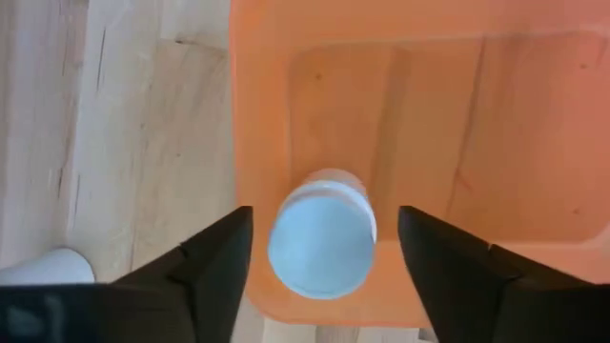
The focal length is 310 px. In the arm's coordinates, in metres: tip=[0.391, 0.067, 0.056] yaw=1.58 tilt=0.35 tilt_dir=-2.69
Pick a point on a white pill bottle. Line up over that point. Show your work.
White pill bottle: pixel (319, 242)
Spot straight below the gripper: (334, 223)
Gap right in the picture ≈ -0.004 m
Gap up in the picture ≈ -0.004 m
Picture right, in the arm's axes = (cos(yaw), sin(yaw)) = (cos(1.58), sin(1.58)) = (-0.009, 1.000)
Picture up, in the arm's axes = (-sin(yaw), cos(yaw)) = (-1.000, -0.009)
Move = gap right × picture right + gap up × picture up = -0.004 × (-0.009, 1.000) + (-0.004) × (-1.000, -0.009) = (0.004, -0.004) m
Target = tip + move = (0.391, 0.067) + (0.004, -0.004) = (0.395, 0.063) m
Length of the move = √(0.004² + (-0.004)²) = 0.006 m
Lined up already (within 0.02 m)? 0.006 < 0.02, so yes
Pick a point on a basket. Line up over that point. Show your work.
Basket: pixel (477, 125)
Spot straight below the gripper: (334, 223)
Gap right in the picture ≈ 0.070 m
Gap up in the picture ≈ 0.040 m
Picture right, in the arm's axes = (cos(yaw), sin(yaw)) = (cos(1.58), sin(1.58)) = (-0.009, 1.000)
Picture up, in the arm's axes = (-sin(yaw), cos(yaw)) = (-1.000, -0.009)
Move = gap right × picture right + gap up × picture up = 0.070 × (-0.009, 1.000) + 0.040 × (-1.000, -0.009) = (-0.041, 0.070) m
Target = tip + move = (0.391, 0.067) + (-0.041, 0.070) = (0.350, 0.137) m
Length of the move = √((-0.041)² + 0.070²) = 0.081 m
Lined up already (within 0.02 m)? 0.081 ≥ 0.02, so no
